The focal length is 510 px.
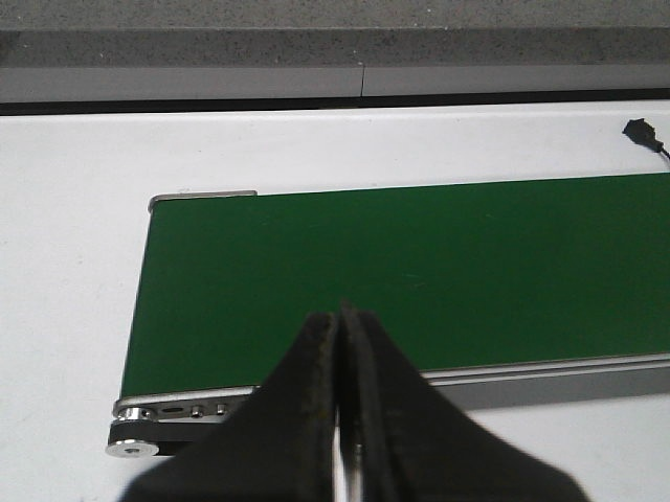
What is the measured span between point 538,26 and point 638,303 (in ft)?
0.954

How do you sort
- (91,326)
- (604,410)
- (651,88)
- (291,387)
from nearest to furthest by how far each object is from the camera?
(291,387) → (604,410) → (91,326) → (651,88)

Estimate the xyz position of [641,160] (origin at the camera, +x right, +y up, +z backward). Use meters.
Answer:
(0.310, 0.068, -0.525)

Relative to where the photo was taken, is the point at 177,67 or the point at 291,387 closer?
the point at 291,387

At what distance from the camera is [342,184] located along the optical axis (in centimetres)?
49.4

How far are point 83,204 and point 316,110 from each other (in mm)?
251

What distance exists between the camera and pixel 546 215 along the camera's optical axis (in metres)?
0.385

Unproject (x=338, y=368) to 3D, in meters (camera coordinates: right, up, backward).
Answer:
(0.001, -0.030, -0.109)

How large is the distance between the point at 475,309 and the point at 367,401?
0.266 m

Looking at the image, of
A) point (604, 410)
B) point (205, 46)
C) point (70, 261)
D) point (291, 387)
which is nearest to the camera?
point (291, 387)

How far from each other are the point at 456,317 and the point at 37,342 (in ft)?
0.999

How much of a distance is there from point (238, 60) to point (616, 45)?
377mm

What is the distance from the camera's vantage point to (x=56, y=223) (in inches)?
17.80

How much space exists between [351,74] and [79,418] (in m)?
0.393

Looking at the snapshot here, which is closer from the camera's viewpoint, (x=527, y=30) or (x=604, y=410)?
(x=604, y=410)

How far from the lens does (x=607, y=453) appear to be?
0.343 metres

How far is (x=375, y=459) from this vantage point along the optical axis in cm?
7.0

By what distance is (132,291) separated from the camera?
1.353ft

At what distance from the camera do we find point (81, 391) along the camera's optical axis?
36.2 centimetres

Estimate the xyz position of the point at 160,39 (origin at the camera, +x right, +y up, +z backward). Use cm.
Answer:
(-16.4, 17.6, -48.3)

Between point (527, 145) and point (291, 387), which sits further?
point (527, 145)

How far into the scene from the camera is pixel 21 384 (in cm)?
36.3

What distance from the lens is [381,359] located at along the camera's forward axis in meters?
0.095
